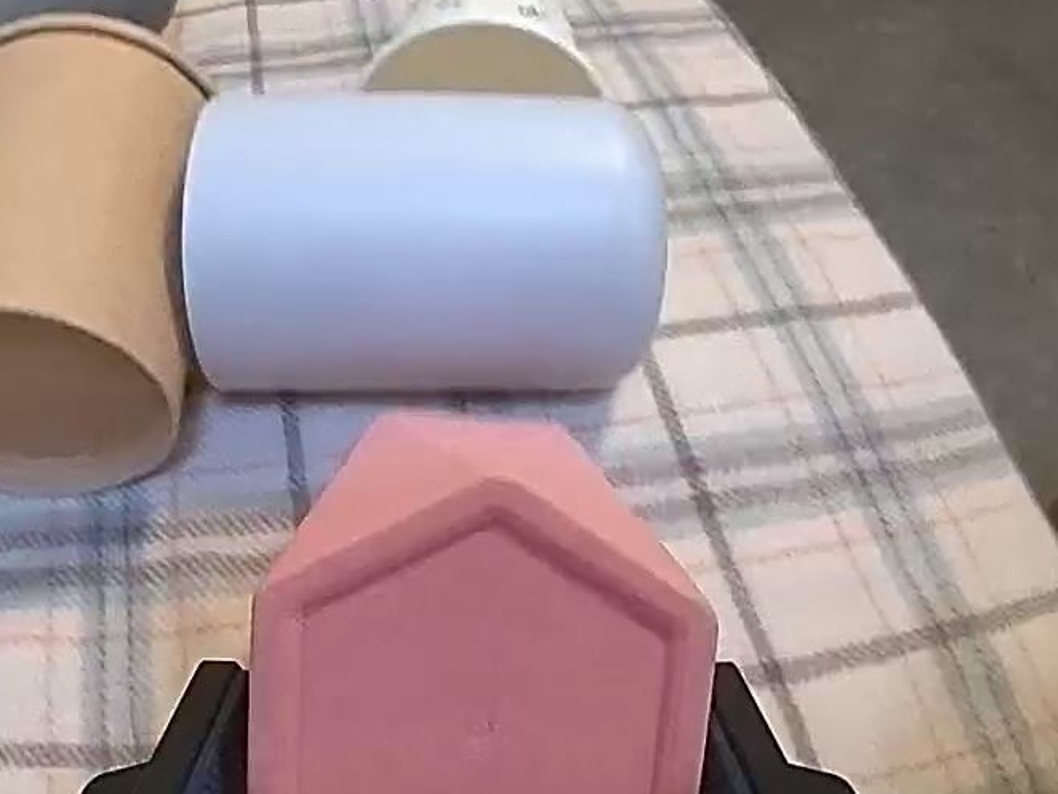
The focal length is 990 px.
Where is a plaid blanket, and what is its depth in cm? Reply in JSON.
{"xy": [21, 618], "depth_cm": 20.9}
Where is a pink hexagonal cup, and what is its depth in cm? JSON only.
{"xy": [485, 701], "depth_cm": 9.7}
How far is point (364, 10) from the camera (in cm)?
37.1
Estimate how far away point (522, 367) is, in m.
0.22
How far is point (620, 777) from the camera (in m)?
0.10
